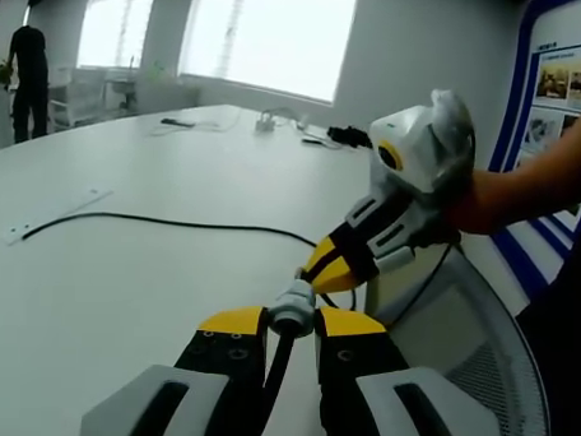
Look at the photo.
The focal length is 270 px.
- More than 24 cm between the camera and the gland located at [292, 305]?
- No
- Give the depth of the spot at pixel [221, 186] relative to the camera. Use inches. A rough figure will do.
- Approx. 28 in
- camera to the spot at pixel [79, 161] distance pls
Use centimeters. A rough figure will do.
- Approx. 62 cm
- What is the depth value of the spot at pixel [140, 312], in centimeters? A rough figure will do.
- Approx. 31 cm
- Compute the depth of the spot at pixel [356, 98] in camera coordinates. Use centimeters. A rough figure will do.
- Approx. 217 cm
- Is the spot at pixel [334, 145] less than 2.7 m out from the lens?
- Yes
